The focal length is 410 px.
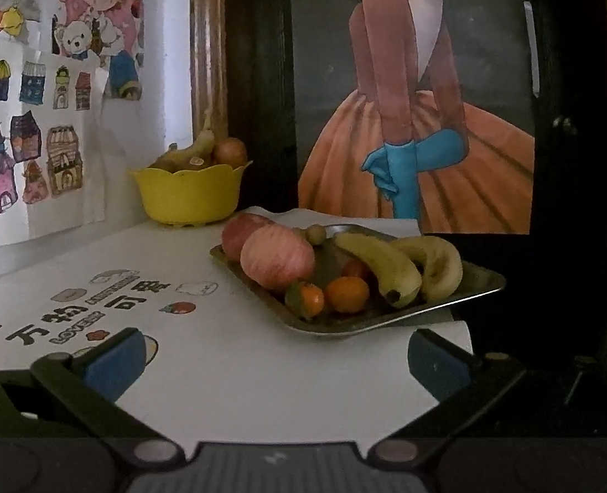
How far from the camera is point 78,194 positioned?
55.0 cm

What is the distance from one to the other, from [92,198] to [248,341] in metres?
0.445

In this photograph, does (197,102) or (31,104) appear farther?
(197,102)

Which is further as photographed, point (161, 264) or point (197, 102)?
point (197, 102)

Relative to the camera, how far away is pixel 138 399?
0.683 ft

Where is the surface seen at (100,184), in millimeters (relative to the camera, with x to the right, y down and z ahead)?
(-331, -100, 608)

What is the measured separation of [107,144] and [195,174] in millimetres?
174

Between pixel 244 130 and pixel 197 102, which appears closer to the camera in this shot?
pixel 197 102

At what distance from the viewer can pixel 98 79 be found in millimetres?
567

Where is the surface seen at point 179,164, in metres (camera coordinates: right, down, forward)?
(-0.203, -0.136, 0.645)

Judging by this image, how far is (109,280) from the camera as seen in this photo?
41.4cm

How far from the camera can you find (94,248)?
1.789 ft

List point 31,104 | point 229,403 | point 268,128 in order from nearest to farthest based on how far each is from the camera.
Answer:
point 229,403, point 31,104, point 268,128

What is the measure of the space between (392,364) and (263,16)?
0.953m

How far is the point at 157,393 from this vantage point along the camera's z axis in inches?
8.53

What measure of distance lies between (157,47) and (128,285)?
589 millimetres

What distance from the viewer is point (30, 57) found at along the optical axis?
416 mm

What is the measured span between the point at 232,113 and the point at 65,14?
40.8cm

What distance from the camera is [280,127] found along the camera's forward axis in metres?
0.989

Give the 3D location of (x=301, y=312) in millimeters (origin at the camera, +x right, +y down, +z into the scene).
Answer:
(-1, 47, 290)

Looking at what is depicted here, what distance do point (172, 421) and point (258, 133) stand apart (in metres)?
0.895

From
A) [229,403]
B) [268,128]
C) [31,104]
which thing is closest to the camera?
[229,403]

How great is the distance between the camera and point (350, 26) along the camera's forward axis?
0.893 meters
